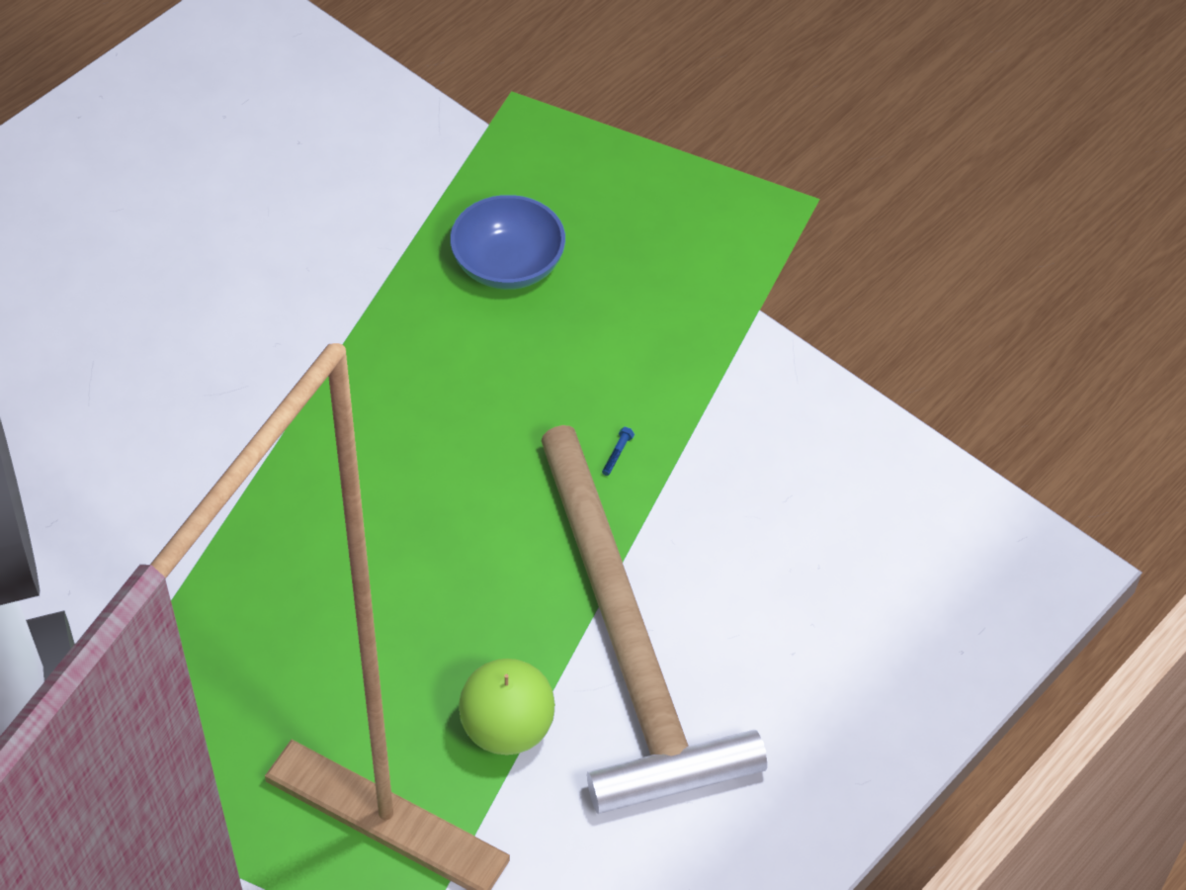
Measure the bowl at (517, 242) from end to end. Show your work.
Real size ~ 8.3 cm
Edge pixels: (451, 242), (564, 242)
Apparent size = 564 - 451 = 113 px
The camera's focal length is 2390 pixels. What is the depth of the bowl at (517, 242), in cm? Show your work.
Depth = focal length * real size / apparent size = 2390 * 8.3 / 113 = 175.5 cm
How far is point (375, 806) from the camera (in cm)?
147.6
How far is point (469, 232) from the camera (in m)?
1.750
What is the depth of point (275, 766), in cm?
149.1
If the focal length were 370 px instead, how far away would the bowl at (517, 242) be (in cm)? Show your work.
Depth = focal length * real size / apparent size = 370 * 8.3 / 113 = 27.2 cm
